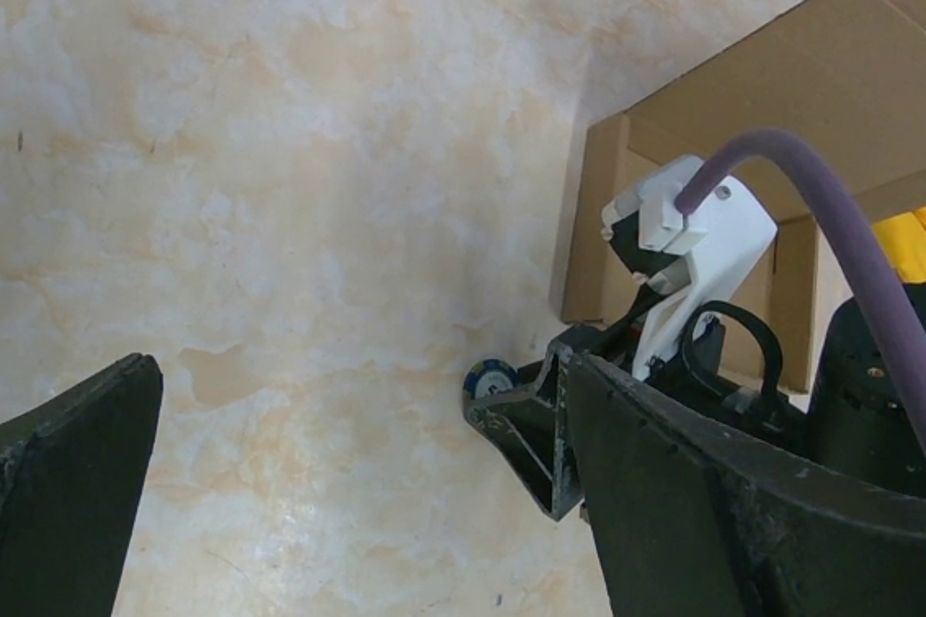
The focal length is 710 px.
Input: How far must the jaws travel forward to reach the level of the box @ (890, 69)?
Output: 24.9 centimetres
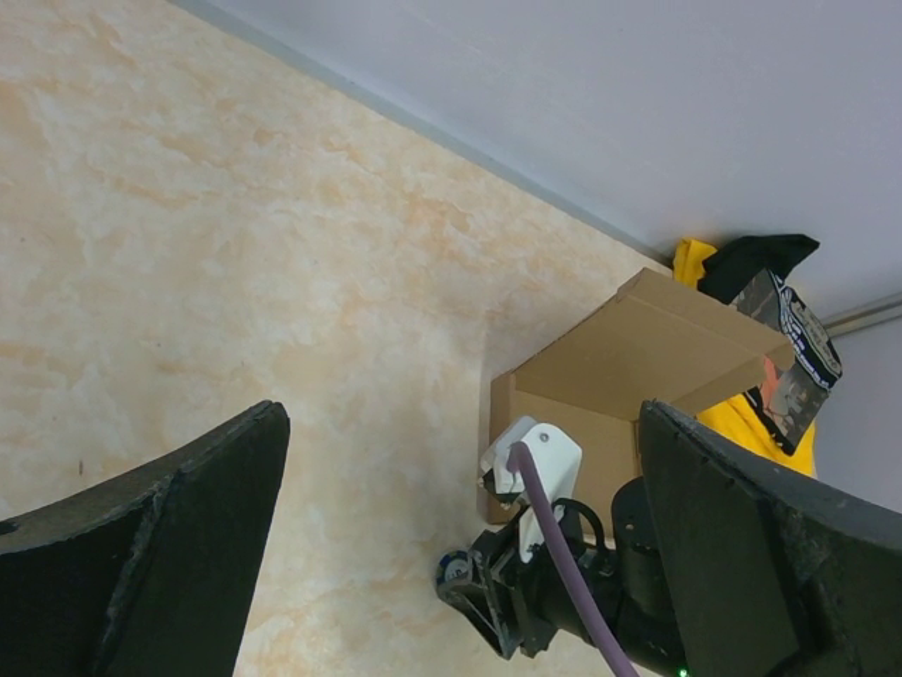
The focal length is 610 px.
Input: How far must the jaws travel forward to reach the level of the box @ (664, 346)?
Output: 25.7 centimetres
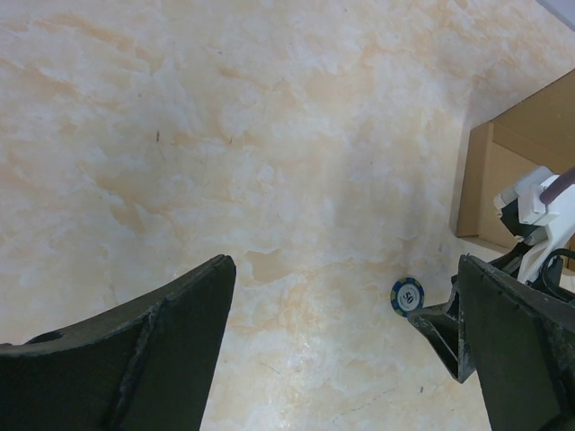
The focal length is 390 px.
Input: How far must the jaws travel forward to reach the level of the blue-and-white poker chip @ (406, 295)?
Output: 10.7 centimetres
